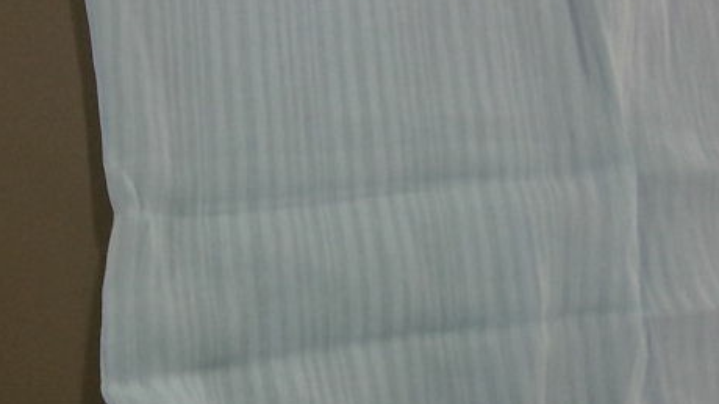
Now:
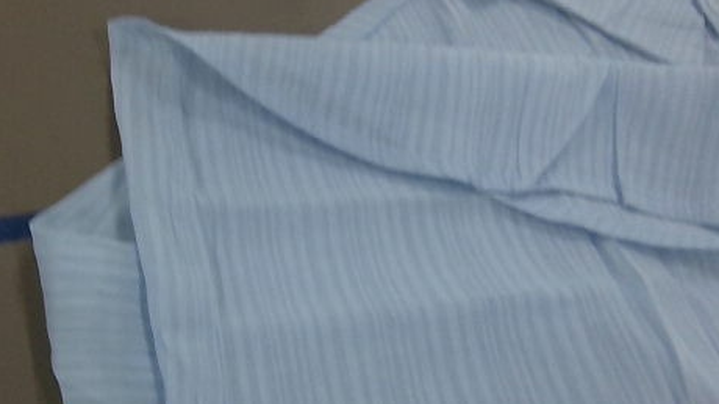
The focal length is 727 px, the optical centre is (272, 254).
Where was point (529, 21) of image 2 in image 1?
out of view
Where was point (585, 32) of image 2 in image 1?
out of view
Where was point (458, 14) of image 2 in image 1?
out of view
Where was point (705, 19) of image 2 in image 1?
out of view
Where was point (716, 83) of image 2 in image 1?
out of view
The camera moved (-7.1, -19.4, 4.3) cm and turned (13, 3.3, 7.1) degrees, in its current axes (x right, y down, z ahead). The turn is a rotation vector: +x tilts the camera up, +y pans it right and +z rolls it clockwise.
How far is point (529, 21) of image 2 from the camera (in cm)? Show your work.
Same point in image 1: out of view, so can't triangulate
Depth ≈ 30.4 cm
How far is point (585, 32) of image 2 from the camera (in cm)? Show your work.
Same point in image 1: out of view, so can't triangulate
Depth ≈ 30.4 cm
